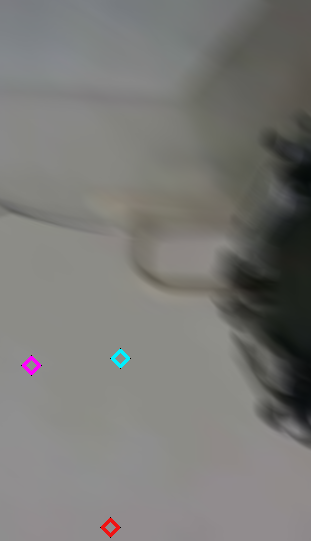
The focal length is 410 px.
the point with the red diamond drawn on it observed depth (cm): 58.9
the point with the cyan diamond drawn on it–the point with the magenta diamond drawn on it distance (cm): 12.9
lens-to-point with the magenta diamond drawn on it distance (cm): 55.9
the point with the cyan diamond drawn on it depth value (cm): 60.3
